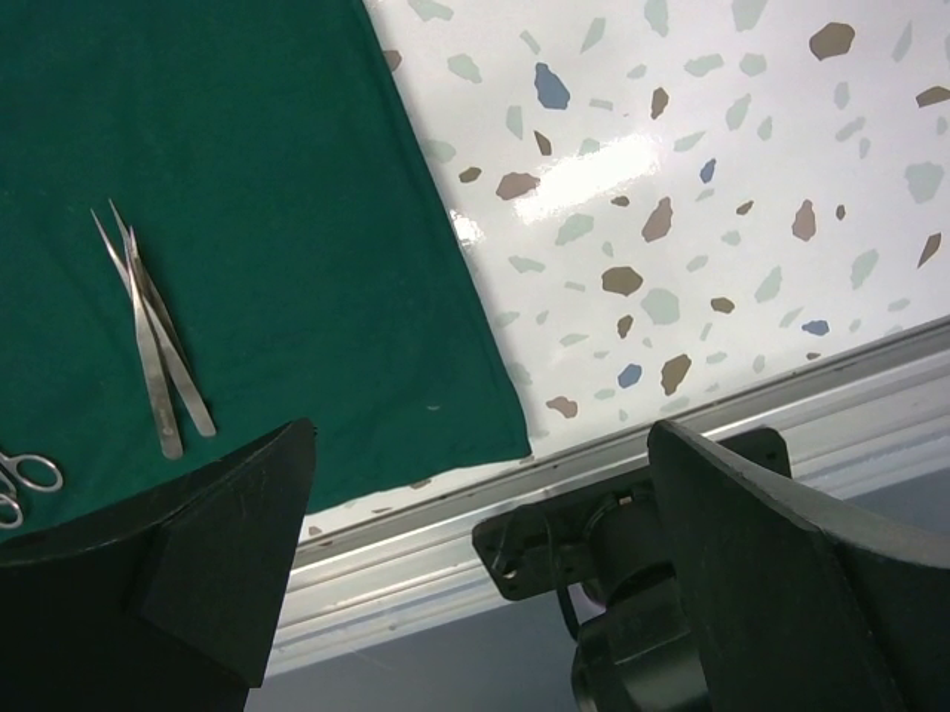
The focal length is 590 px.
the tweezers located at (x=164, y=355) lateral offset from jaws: 166 mm to the left
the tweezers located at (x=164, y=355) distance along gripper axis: 113 mm
